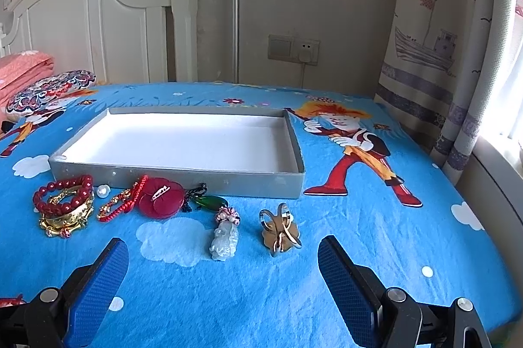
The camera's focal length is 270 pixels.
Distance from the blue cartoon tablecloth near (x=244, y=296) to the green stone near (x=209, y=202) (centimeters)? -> 10.3 cm
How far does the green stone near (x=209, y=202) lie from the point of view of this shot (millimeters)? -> 254 mm
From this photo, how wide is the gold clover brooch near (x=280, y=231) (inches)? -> 1.2 in
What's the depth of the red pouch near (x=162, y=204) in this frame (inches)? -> 9.2 in
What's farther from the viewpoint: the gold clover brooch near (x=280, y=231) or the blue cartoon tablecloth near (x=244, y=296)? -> the gold clover brooch
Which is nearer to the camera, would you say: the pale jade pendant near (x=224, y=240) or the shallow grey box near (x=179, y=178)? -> the pale jade pendant
